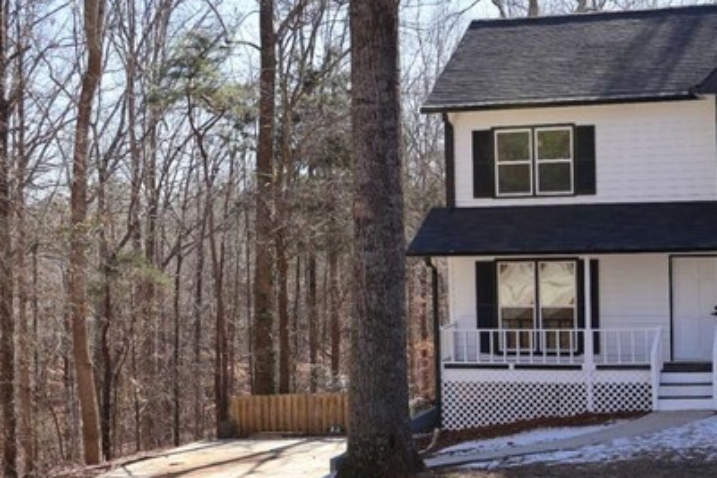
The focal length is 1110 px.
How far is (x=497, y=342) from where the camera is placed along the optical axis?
21717mm

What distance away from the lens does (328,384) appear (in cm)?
3080

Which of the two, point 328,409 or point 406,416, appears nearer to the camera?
point 406,416

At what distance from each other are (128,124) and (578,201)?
48.8 feet

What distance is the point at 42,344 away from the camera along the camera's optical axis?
29.6m

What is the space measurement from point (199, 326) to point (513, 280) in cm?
1743

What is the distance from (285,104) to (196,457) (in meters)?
10.6

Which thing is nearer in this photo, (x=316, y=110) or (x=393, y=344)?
(x=393, y=344)

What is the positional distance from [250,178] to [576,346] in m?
16.8

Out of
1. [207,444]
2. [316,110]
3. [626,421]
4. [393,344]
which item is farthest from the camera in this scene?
[316,110]

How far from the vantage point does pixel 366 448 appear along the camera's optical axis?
13.5m

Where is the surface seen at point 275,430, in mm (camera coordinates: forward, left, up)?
(23883, 1788, -4127)

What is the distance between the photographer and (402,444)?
13548 millimetres

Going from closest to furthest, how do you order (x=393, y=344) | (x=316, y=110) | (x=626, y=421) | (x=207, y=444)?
(x=393, y=344)
(x=626, y=421)
(x=207, y=444)
(x=316, y=110)

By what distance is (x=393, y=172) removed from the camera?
523 inches

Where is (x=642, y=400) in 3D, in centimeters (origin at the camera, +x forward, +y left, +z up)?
(1981, -516, -293)

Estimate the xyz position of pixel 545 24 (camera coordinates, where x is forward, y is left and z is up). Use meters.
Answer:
(24.37, -4.12, 4.73)

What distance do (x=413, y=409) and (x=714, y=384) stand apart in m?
6.29

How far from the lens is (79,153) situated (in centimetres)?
2286

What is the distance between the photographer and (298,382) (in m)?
36.9

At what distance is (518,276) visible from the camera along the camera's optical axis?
2177 centimetres

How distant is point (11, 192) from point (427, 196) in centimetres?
2003

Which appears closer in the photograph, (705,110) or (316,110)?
(705,110)
